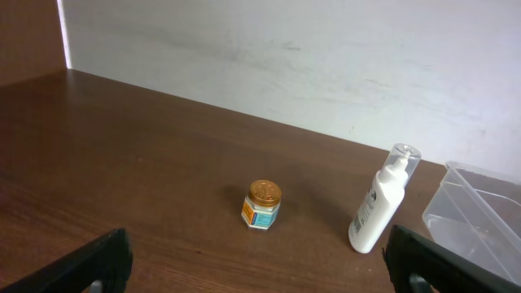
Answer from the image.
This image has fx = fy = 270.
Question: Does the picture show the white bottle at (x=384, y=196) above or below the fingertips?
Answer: The white bottle at (x=384, y=196) appears above the fingertips in the picture.

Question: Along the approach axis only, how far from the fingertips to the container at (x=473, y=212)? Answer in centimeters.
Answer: It's 17.2 cm.

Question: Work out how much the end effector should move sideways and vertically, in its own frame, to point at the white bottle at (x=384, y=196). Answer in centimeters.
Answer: The alignment correction needed for the white bottle at (x=384, y=196) in the gripper's own frame is 13.1 cm to the right and 9.9 cm down.

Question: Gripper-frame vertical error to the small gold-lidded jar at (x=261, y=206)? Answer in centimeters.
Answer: The gripper's vertical error to the small gold-lidded jar at (x=261, y=206), expressed in its own frame, is 12.2 cm down.

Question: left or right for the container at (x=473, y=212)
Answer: I'd say right.

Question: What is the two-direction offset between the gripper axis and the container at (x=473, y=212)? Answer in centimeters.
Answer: To center the container at (x=473, y=212) on the tool axis, the gripper moves 24.9 cm to the right and 13.2 cm down.

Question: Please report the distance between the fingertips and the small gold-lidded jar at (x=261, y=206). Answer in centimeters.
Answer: The small gold-lidded jar at (x=261, y=206) is 21.1 cm away.

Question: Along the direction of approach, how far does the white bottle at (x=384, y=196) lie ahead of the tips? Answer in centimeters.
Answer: 15.9 cm.

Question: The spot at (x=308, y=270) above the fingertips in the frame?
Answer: No.

